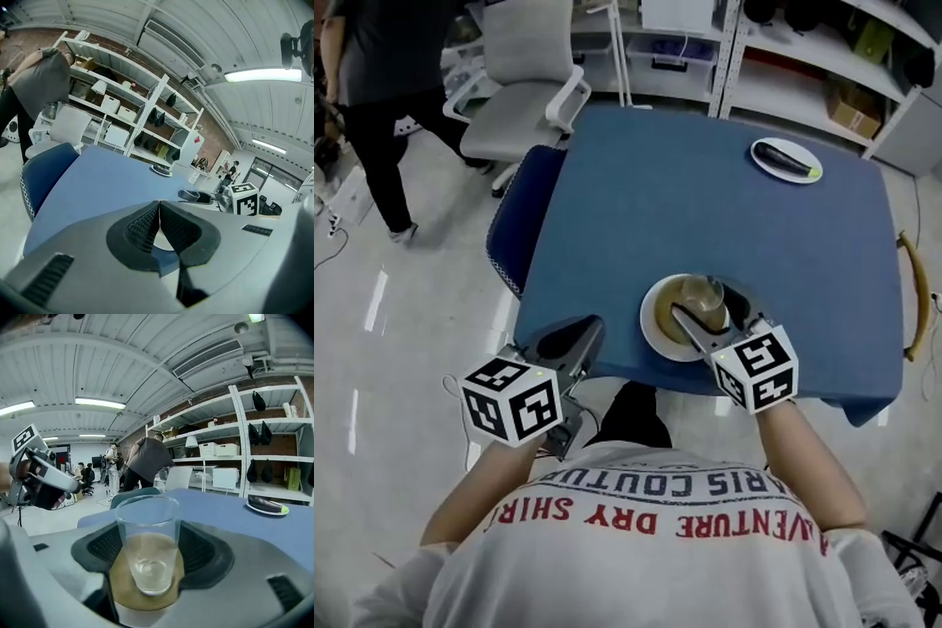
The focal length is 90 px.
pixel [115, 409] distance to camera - 2.41 meters
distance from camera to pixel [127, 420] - 3.46 meters
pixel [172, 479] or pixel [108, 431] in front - Pixel [172, 479]
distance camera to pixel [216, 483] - 1.09 meters
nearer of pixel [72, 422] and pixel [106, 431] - Pixel [72, 422]
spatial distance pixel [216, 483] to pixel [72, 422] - 4.64 meters
